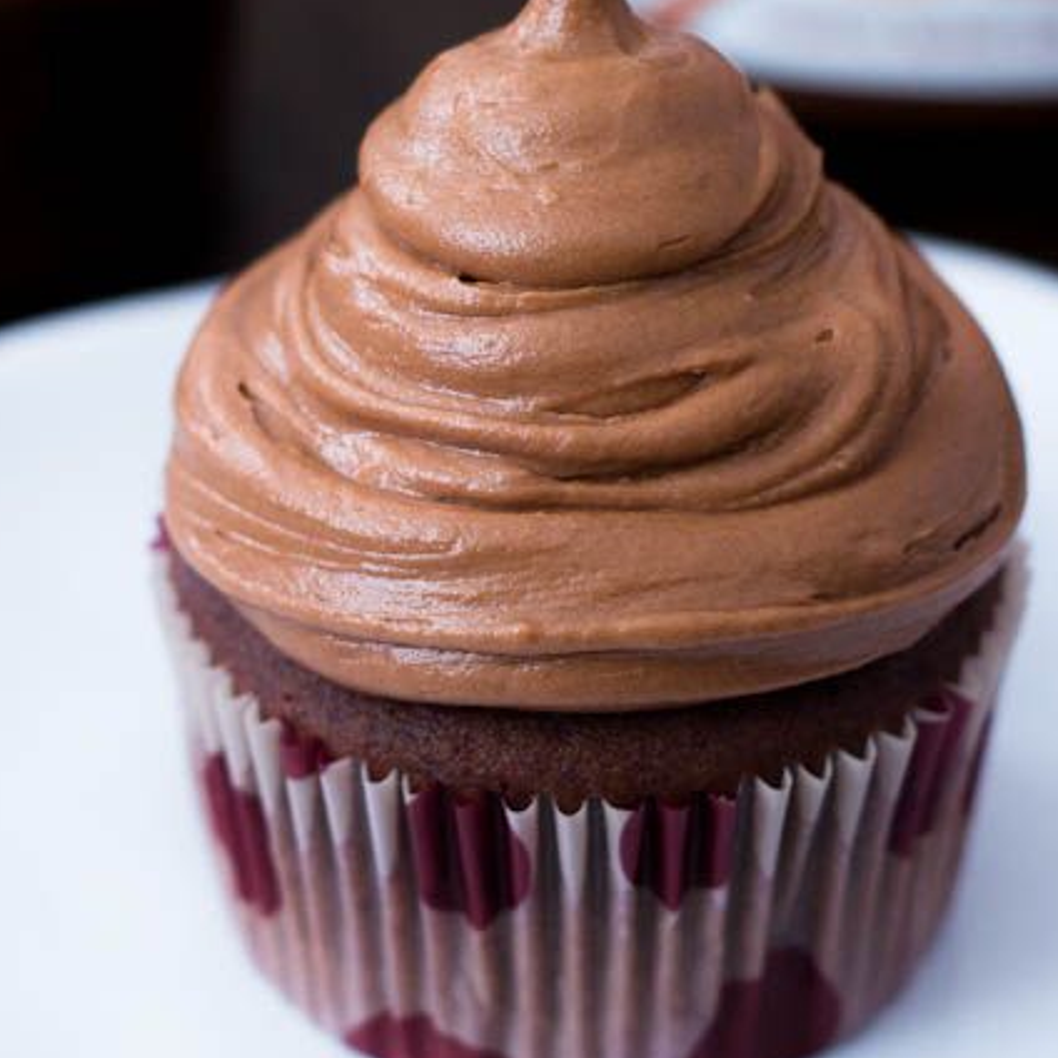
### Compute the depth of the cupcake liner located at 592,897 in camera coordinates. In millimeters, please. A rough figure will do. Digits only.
370

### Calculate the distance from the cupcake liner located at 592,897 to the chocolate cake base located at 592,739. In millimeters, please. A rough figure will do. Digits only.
17

